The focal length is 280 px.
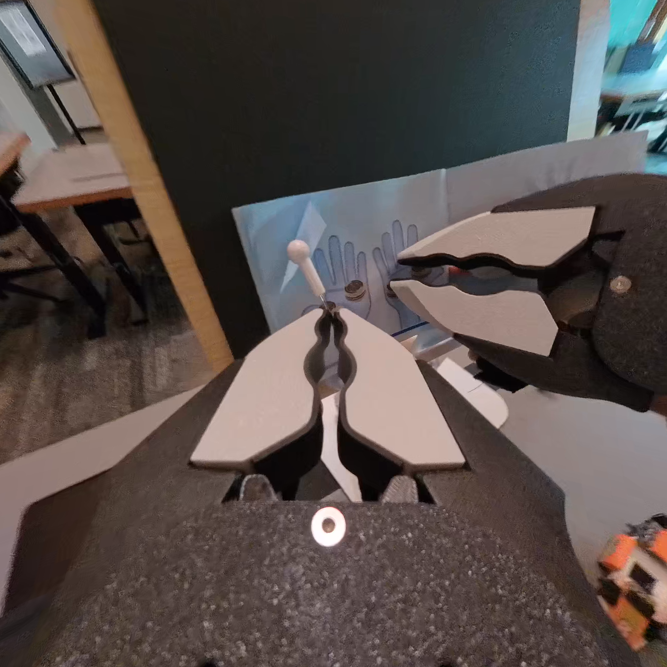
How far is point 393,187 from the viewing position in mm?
162

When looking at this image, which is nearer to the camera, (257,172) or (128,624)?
(128,624)

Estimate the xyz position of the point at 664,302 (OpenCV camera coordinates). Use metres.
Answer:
(0.117, -0.011, 0.099)

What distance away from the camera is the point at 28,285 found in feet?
5.786

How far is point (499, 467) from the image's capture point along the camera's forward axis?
0.063m

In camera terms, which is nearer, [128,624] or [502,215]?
[128,624]

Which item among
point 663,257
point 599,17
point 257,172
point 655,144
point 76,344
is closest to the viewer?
point 663,257

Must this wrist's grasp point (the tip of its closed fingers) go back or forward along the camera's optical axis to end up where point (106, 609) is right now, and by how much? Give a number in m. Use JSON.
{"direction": "back", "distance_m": 0.104}

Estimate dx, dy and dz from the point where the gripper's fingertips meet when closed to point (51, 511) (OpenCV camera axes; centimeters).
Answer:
(-28.1, 18.7, 13.6)

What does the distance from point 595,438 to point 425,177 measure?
361 mm

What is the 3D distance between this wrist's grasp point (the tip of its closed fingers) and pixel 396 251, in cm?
6.6

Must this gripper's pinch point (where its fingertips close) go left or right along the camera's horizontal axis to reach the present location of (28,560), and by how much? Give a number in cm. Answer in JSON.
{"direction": "left", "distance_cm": 27.4}

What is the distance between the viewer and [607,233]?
0.114 m

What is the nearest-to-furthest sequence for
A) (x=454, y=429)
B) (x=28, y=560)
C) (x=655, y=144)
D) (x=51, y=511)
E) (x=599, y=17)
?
(x=454, y=429) < (x=599, y=17) < (x=28, y=560) < (x=51, y=511) < (x=655, y=144)

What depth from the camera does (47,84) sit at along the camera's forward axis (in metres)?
1.528

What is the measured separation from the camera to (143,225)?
229.5cm

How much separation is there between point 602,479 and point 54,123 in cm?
615.5

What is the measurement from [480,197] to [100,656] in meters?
0.238

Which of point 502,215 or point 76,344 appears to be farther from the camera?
point 76,344

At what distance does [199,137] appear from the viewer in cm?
12.2

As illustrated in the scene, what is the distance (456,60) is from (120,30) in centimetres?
16.3

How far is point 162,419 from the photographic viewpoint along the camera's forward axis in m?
0.347

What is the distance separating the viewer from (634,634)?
20.6 cm

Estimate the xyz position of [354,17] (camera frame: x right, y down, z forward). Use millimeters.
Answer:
(10, -149, 132)

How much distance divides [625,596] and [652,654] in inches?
1.38

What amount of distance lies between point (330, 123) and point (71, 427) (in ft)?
4.887

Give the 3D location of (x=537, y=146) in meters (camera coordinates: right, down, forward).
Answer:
(0.147, -0.135, 0.202)
